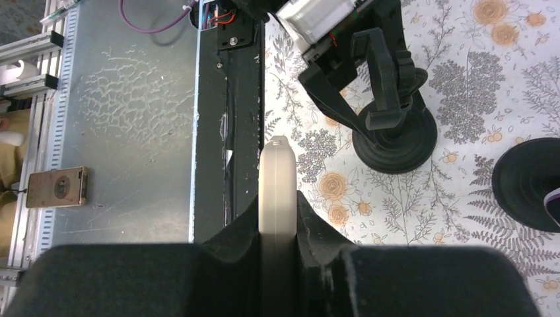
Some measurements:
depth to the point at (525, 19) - 376 mm.
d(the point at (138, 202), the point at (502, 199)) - 566 mm.
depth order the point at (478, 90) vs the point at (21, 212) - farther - The point at (21, 212).
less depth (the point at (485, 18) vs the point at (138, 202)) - The point at (485, 18).
